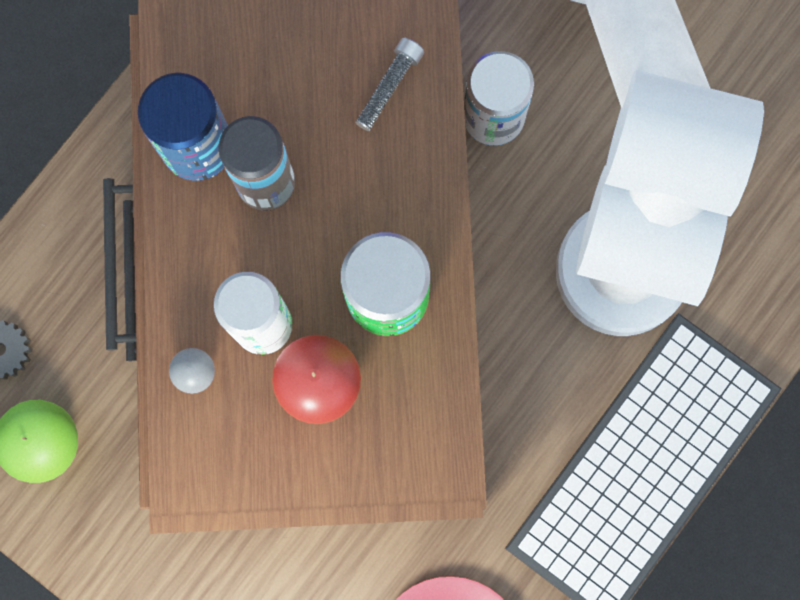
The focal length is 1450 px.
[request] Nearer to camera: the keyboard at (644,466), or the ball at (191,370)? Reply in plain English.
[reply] The ball is the nearer one.
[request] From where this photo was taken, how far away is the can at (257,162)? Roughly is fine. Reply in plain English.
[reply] Estimated at 119 centimeters.
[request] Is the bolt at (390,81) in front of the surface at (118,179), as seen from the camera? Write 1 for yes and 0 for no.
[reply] 1
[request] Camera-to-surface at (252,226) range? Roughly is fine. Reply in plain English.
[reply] That's 132 centimeters.
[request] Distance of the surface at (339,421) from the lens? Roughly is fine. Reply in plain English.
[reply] It's 129 centimeters away.
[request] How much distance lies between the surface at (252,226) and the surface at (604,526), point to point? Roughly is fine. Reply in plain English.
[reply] 47 centimeters or so.
